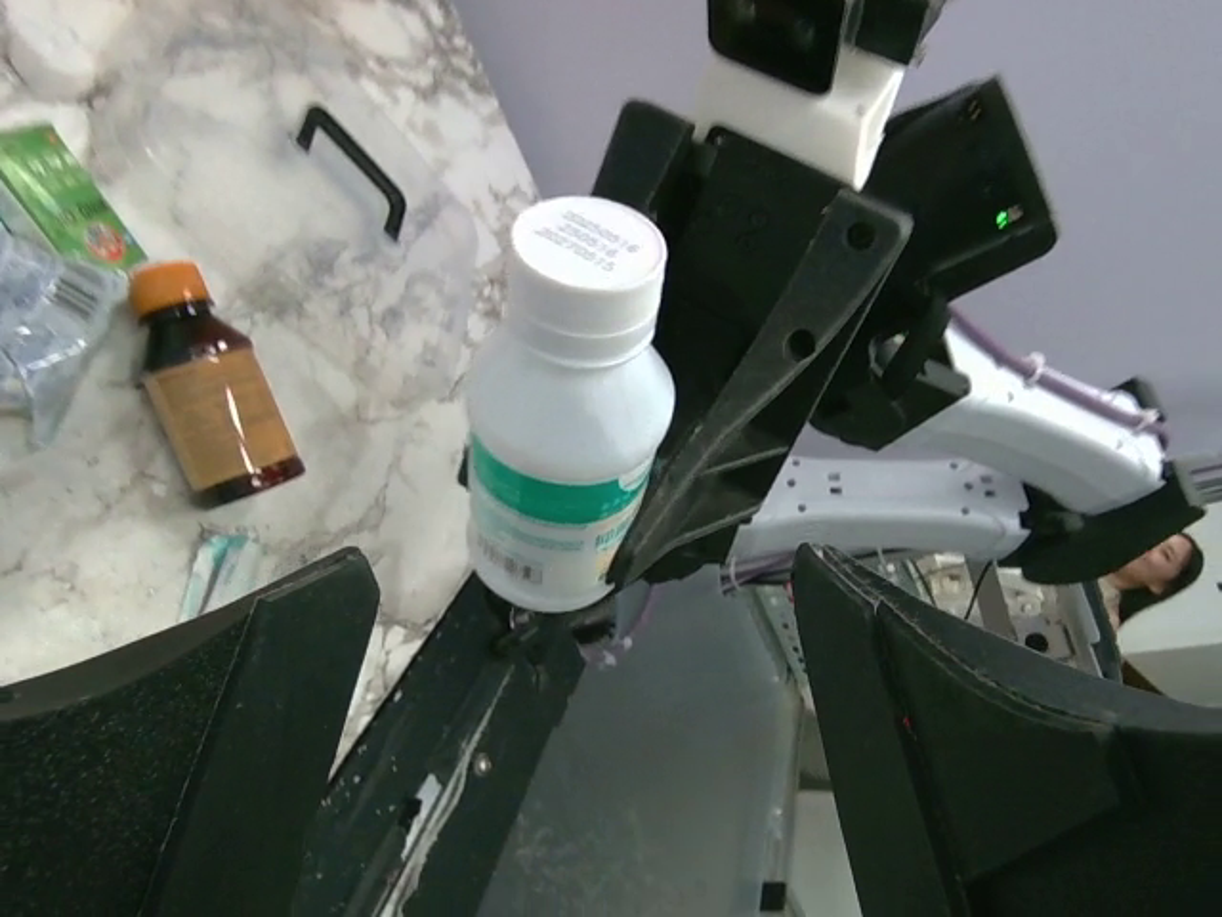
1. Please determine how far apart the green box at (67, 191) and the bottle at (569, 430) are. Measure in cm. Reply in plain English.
The actual distance between the green box at (67, 191) and the bottle at (569, 430) is close to 25.9 cm.
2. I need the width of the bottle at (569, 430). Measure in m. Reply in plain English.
To grasp the bottle at (569, 430), the gripper must open about 0.042 m.
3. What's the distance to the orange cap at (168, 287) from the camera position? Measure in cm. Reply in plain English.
In this image, the depth of the orange cap at (168, 287) is roughly 29.8 cm.
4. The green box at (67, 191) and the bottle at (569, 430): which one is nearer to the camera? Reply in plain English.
Weighing the green box at (67, 191) against the bottle at (569, 430) for camera distance, the nearer is the bottle.
